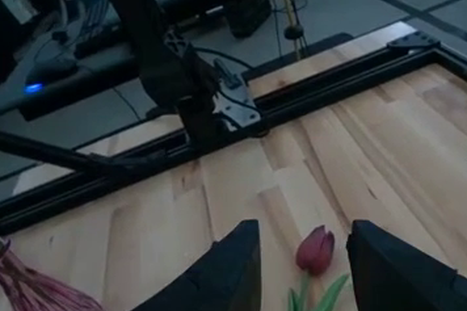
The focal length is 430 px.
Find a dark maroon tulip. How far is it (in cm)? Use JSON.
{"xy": [314, 249], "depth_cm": 39.6}
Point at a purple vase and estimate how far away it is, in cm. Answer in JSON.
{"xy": [43, 294], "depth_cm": 37.3}
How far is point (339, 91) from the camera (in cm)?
63.2
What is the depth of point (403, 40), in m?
0.683
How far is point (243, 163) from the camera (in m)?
0.583
